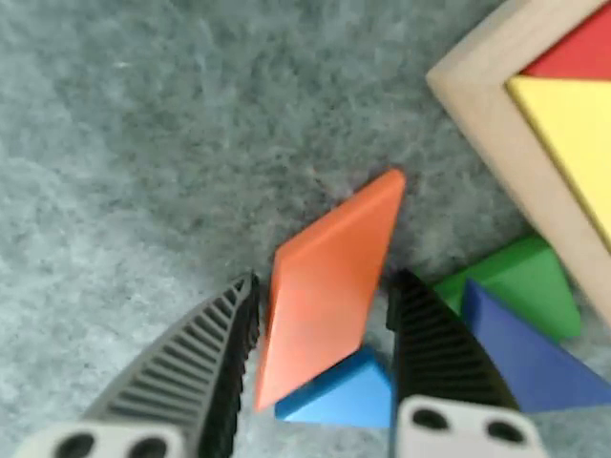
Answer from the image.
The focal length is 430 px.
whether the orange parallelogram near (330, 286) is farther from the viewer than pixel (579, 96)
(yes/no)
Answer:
yes
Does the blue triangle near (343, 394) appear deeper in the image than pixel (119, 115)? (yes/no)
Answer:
yes
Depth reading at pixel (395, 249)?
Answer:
11.1 cm
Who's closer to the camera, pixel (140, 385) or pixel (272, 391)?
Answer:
pixel (140, 385)
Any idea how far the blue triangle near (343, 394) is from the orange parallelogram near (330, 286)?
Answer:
3.8 cm
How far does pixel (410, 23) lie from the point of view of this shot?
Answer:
8.6 cm
